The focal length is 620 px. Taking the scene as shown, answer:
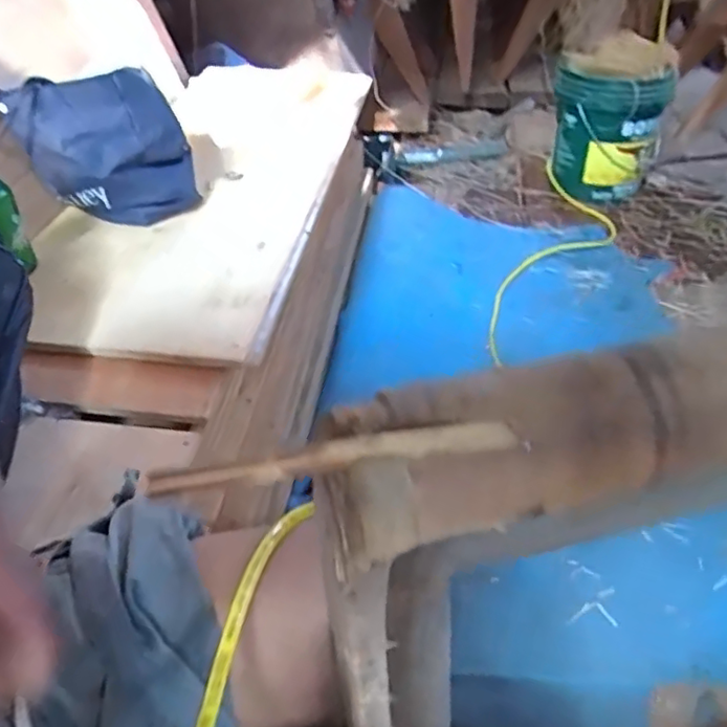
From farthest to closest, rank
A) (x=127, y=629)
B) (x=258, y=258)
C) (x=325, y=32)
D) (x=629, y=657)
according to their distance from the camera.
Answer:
(x=325, y=32) → (x=258, y=258) → (x=629, y=657) → (x=127, y=629)

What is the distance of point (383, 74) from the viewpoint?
251.7 centimetres

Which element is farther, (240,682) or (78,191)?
(78,191)

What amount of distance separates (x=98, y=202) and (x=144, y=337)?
0.293 meters

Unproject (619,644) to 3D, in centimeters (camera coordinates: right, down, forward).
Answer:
(31.4, 34.5, 76.7)

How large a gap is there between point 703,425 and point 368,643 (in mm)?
155

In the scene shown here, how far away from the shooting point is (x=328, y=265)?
1108 mm

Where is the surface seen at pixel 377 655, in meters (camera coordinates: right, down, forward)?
(0.006, 0.122, 0.262)

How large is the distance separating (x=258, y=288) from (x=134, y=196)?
0.258 m

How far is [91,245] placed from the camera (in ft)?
2.884

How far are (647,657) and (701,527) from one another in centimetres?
21.5

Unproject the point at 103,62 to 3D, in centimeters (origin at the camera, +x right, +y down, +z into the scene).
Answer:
(-46.7, -54.0, 112.0)

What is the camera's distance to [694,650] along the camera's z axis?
2.567ft

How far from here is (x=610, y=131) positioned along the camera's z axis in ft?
5.458

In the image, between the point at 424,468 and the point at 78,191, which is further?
the point at 78,191

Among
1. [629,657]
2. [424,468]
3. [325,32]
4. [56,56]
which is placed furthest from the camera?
[325,32]

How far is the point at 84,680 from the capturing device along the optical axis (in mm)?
329

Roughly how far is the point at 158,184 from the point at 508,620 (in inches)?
30.21

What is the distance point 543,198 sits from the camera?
181.5 cm

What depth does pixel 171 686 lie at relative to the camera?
326 millimetres

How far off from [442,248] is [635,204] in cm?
56.6

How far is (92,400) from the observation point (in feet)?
2.261

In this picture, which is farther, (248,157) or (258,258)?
(248,157)
